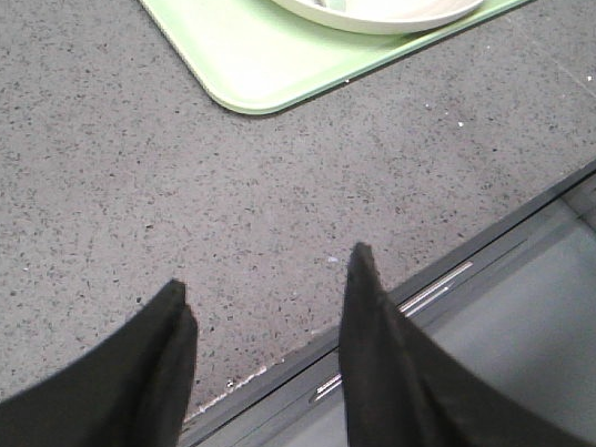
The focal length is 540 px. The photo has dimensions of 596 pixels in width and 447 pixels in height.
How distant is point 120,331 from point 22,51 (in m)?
0.317

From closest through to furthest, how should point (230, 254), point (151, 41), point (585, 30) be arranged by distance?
point (230, 254), point (151, 41), point (585, 30)

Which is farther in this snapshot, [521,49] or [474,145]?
[521,49]

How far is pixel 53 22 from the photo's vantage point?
1.173 ft

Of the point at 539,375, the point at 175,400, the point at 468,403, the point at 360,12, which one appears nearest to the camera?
the point at 468,403

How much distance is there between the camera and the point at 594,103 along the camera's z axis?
39.0 centimetres

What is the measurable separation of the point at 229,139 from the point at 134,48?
96 mm

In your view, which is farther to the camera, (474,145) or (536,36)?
(536,36)

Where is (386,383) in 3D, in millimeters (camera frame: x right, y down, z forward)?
(15, 27, 96)

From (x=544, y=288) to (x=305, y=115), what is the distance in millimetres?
1038

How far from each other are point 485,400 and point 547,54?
15.66 inches

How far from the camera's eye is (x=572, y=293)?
122.2cm

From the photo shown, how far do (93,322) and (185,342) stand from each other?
0.592ft

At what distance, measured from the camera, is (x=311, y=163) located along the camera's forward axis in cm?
33.1

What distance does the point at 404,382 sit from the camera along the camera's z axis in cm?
8.7

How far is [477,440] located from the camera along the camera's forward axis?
0.223 feet

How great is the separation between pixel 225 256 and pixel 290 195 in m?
0.054

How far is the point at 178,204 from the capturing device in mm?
304

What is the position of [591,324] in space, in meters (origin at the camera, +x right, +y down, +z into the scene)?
(0.616, 0.211, 1.189)

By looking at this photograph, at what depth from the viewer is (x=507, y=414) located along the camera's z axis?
74mm

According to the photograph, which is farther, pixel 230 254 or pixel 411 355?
pixel 230 254

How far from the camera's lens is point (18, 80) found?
0.330m

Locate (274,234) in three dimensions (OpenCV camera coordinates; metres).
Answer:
(-0.013, 0.006, 0.304)
